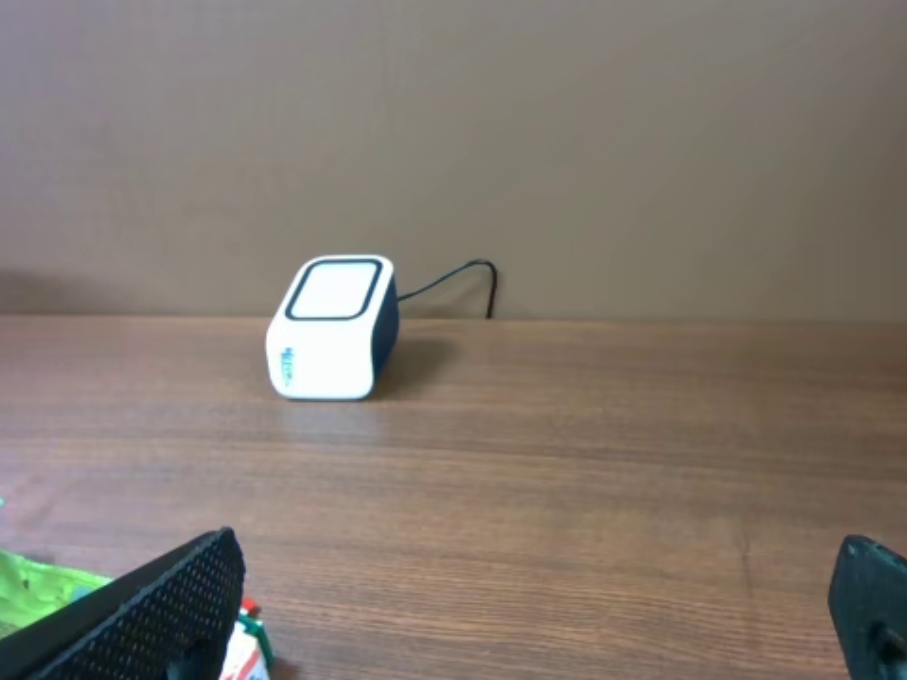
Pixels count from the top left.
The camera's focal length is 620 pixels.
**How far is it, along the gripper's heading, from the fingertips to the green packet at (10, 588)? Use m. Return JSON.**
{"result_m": 0.152}

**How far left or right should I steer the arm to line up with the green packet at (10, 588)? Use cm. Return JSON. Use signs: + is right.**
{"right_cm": -26.6}

